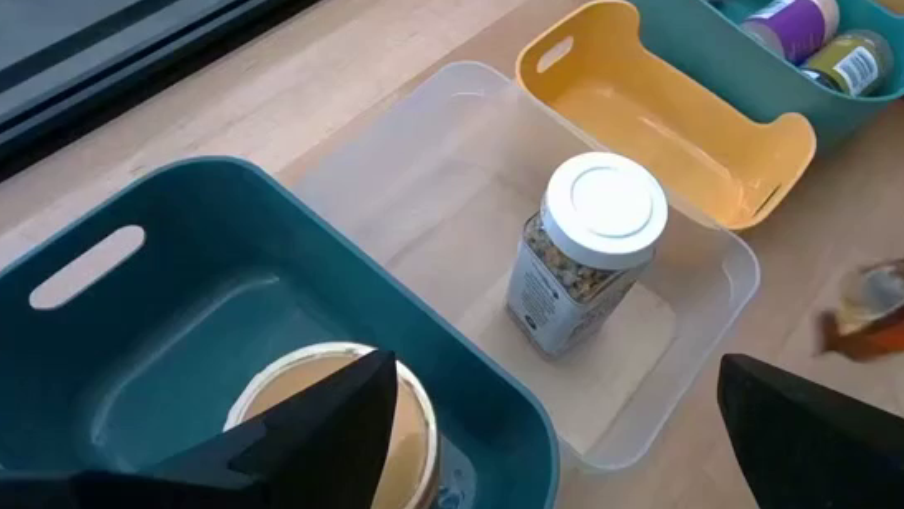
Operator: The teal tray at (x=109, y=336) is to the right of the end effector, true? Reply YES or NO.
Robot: NO.
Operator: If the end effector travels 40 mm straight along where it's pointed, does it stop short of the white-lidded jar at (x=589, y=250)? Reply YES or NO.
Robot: YES.
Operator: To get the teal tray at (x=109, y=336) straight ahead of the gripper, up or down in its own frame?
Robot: Down.
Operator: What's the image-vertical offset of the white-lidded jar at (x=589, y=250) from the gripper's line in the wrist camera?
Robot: Up by 2 mm.
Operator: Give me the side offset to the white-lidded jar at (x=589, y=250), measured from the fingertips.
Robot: Right by 22 mm.
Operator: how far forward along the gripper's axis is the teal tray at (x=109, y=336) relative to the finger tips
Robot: 123 mm.
